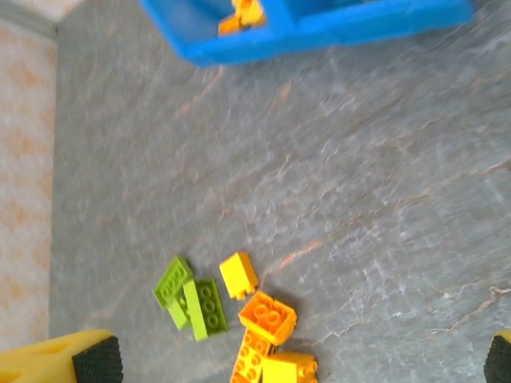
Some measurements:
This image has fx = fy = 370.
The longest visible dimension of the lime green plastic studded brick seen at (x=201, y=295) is 0.062 m.
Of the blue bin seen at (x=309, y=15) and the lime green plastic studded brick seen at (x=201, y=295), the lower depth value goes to the blue bin.
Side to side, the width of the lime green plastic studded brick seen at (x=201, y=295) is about 0.036 m.
